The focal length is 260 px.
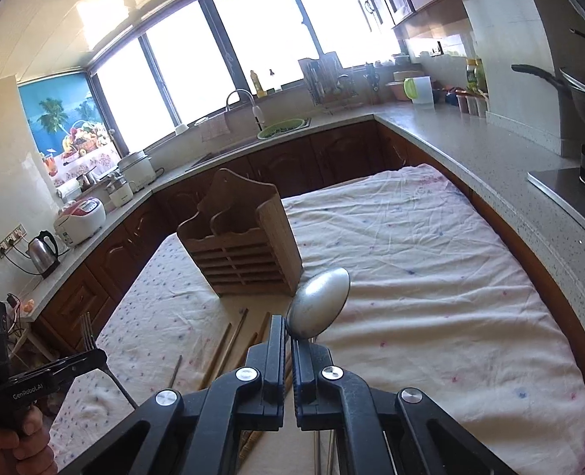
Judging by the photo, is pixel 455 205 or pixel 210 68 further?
pixel 210 68

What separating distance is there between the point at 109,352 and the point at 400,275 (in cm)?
53.4

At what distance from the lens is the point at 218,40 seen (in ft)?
5.23

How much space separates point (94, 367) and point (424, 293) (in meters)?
0.38

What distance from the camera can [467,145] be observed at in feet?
1.67

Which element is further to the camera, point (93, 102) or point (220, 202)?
point (93, 102)

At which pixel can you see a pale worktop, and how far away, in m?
(467, 147), 0.495 m

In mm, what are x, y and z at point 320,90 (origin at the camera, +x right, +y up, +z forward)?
(185, 945, 1460)

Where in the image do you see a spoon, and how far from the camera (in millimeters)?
[318, 303], 109 millimeters

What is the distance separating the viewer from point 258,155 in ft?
4.55

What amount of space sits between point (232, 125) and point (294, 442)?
1977mm

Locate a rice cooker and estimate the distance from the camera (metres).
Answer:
[81, 219], 1.049 metres

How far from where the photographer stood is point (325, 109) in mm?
1616

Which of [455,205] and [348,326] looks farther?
[455,205]

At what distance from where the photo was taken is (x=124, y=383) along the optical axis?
0.981 ft

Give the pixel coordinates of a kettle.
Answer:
(43, 251)

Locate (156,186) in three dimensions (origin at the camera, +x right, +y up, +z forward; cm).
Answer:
(-94.0, 37.2, 160.1)

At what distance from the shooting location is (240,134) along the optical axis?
1835 mm

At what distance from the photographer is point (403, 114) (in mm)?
983

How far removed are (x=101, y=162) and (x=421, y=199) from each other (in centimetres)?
247.7

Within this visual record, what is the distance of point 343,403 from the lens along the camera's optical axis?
6.3 centimetres
